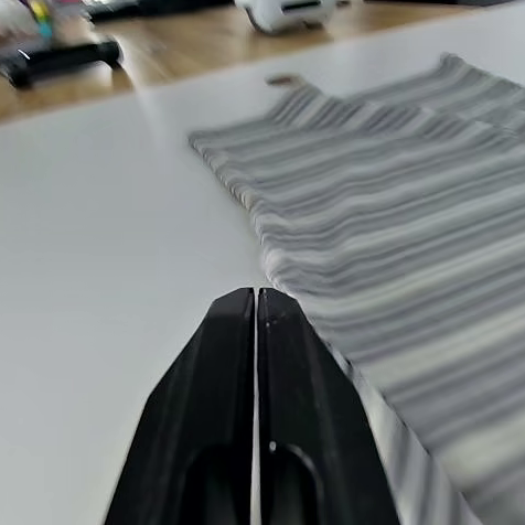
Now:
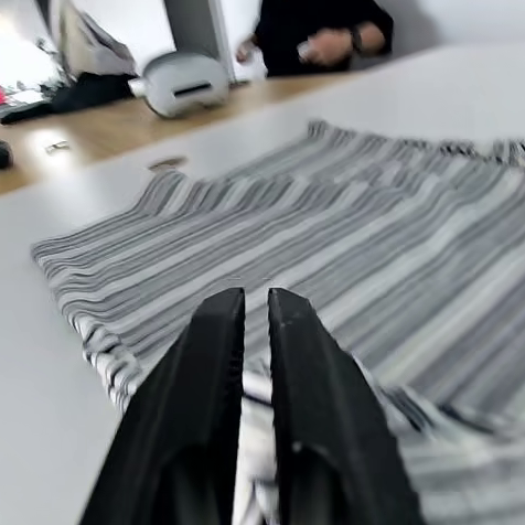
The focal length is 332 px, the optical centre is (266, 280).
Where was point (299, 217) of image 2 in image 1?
[423, 143]
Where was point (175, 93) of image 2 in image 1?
[284, 8]
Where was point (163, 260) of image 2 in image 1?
[302, 162]
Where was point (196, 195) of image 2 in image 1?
[329, 111]
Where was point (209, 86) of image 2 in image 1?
[318, 4]
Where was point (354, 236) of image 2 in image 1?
[476, 164]
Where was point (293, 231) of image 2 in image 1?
[418, 153]
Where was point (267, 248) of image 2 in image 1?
[395, 164]
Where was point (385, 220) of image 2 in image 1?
[506, 155]
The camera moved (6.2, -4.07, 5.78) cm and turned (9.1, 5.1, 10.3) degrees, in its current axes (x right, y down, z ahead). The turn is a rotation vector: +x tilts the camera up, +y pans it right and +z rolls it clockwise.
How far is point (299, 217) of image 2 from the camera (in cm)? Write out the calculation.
In image 1: (423, 143)
Lens distortion: small
Without the rotation = (423, 143) rotated by (-9.1, -5.1, -10.3) degrees = (361, 184)
Parallax in x = 361 - 299 = 62 px
Pixels from centre = 361 - 266 = 95 px
Depth = (focal length * move right - pixels from centre * move ahead) / parallax = (332 * 6.2 - 95 * 5.78) / 62 = (2058.4 - 549.1) / 62 = 1509.3 / 62 = 24.3 cm
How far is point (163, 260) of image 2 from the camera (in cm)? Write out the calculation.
In image 1: (302, 162)
Lens distortion: small
Without the rotation = (302, 162) rotated by (-9.1, -5.1, -10.3) degrees = (255, 217)
Parallax in x = 255 - 163 = 92 px
Pixels from centre = 255 - 266 = -11 px
Depth = (focal length * move right - pixels from centre * move ahead) / parallax = (332 * 6.2 - (-11) * 5.78) / 92 = (2058.4 - (-63.58)) / 92 = 2121.98 / 92 = 23.1 cm
